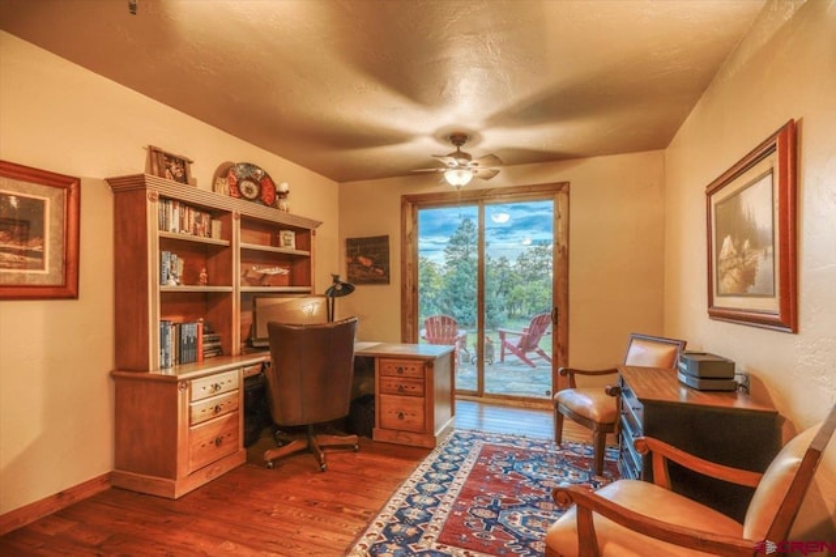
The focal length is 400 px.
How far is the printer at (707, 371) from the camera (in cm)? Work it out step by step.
Opposite edges: (676, 369), (735, 374)
Physical span ≈ 27.2 cm
Span in pixels = √((735 − 676)² + (374 − 369)²) = 59 px
Depth = focal length × physical span / span in pixels = 400 × 27.2 / 59 = 184.4 cm
